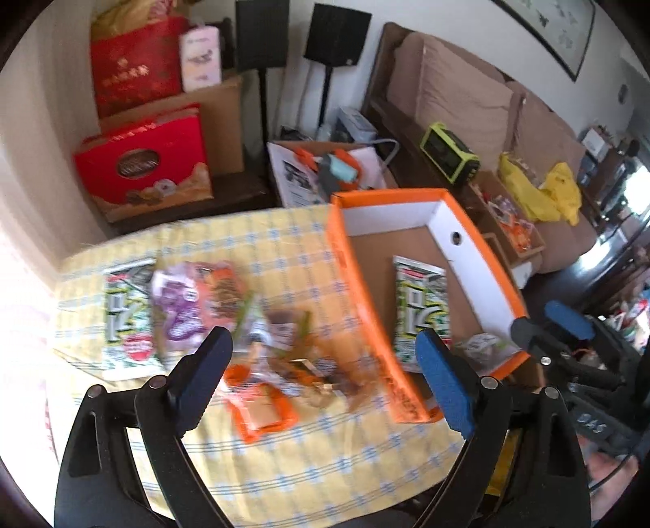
| foreground pick, the surface at (161, 179) vs the surface at (369, 269) | The surface at (369, 269). |
| depth to the surface at (237, 468) | 0.16 meters. |
| shallower of the surface at (150, 195) and the surface at (341, 241) | The surface at (341, 241). |
| direct distance the surface at (161, 179)–the surface at (401, 130) | 0.66 meters. |
| the surface at (401, 130) depth value | 0.65 meters. |
